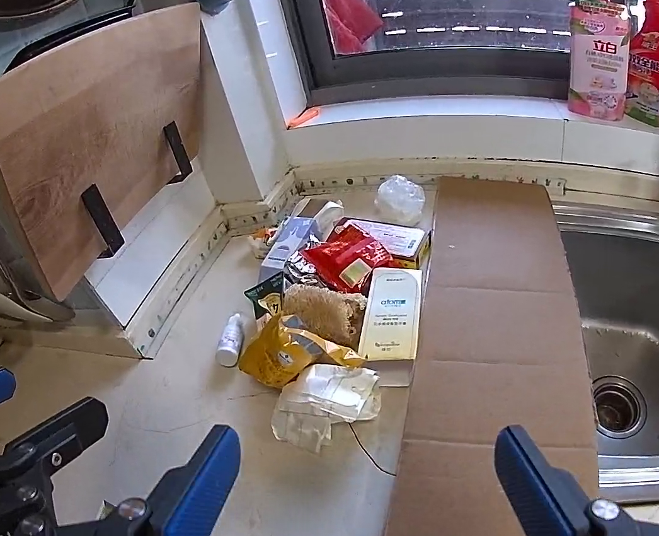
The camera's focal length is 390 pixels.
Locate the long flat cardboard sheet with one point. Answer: x=492, y=357
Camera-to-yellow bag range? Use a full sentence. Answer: In this image, the depth of the yellow bag is roughly 0.29 metres.
